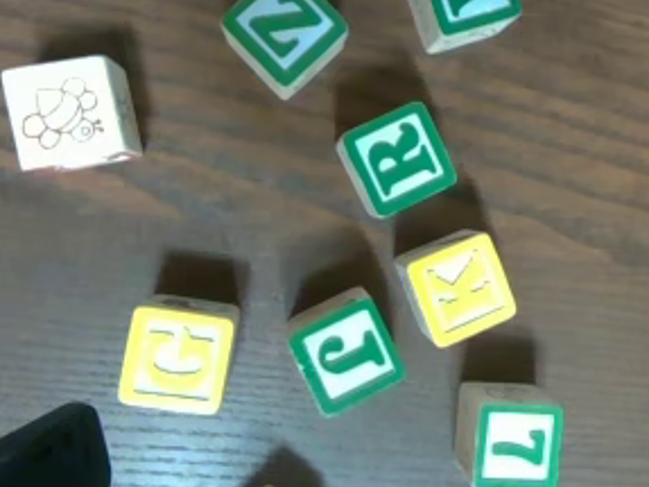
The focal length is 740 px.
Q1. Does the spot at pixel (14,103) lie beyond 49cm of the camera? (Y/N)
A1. N

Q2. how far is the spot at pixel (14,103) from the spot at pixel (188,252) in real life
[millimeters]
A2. Approximately 72mm

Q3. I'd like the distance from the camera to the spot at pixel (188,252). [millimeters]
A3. Approximately 267mm

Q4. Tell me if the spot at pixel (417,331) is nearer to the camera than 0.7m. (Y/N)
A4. Y

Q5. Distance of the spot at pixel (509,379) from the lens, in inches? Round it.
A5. Approximately 11in

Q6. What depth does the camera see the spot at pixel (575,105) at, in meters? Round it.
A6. Approximately 0.27m

